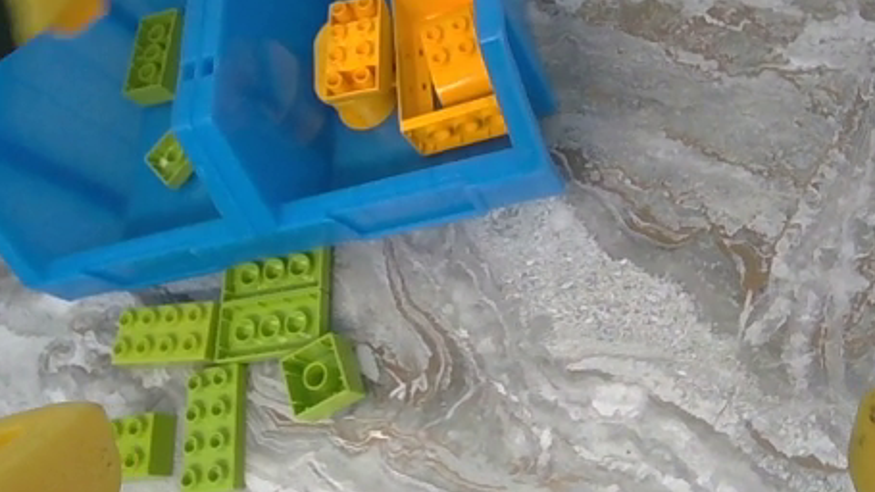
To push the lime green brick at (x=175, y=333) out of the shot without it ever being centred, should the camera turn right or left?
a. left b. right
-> b. right
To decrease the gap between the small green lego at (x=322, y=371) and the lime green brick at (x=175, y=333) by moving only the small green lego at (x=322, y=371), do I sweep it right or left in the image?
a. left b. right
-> a. left
